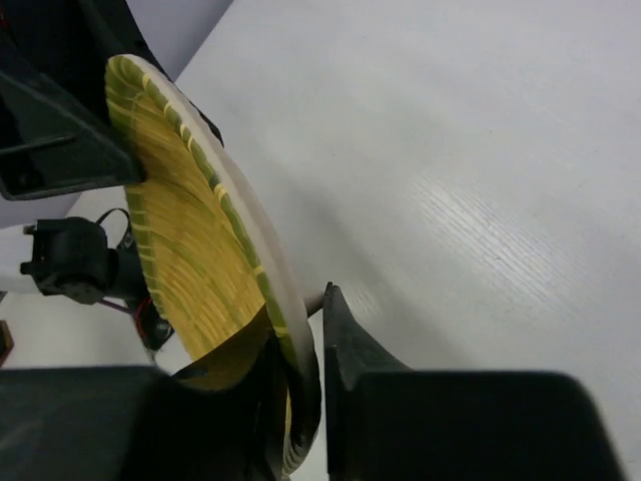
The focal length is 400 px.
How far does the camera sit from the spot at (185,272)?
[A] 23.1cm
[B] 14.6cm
[A]
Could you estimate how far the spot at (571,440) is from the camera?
3.0cm
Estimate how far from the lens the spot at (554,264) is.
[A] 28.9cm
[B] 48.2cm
[A]
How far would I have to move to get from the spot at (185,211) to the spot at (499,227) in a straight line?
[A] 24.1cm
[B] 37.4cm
[A]
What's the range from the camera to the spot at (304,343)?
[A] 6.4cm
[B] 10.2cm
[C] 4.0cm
[B]
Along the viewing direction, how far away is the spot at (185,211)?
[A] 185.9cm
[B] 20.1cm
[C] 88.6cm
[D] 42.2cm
[B]
